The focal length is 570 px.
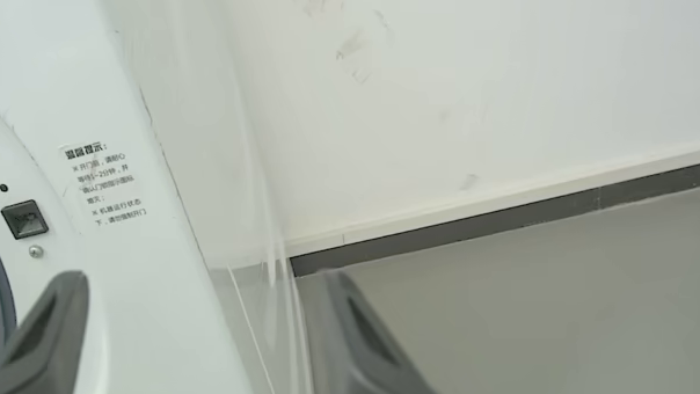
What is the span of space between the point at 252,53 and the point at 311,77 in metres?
0.10

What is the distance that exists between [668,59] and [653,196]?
22.1 cm

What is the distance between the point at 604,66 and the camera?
0.94m

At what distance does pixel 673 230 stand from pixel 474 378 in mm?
404

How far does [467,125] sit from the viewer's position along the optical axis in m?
0.96

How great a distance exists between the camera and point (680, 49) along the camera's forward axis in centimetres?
94.7

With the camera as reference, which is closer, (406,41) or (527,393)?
(527,393)

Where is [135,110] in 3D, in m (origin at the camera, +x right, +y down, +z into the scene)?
(-0.104, -0.044, 0.271)

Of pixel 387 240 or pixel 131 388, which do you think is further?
pixel 387 240

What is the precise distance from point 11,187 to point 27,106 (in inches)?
2.53

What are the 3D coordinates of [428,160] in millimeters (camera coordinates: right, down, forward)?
(115, -57, 976)

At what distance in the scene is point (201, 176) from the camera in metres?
0.36

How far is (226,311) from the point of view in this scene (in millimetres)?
344

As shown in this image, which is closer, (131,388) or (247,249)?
(131,388)

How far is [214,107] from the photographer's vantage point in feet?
1.64

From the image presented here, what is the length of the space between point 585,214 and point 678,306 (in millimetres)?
245

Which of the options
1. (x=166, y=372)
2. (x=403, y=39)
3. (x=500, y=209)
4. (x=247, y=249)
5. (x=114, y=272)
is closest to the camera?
(x=114, y=272)

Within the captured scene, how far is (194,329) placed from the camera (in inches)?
13.19

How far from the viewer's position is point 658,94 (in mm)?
975

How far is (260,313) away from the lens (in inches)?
18.67

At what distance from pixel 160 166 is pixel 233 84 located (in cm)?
44.9

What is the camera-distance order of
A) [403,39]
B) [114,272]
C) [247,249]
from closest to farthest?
[114,272] < [247,249] < [403,39]

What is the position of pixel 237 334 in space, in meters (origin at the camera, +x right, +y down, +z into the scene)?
(-0.070, 0.087, 0.356)
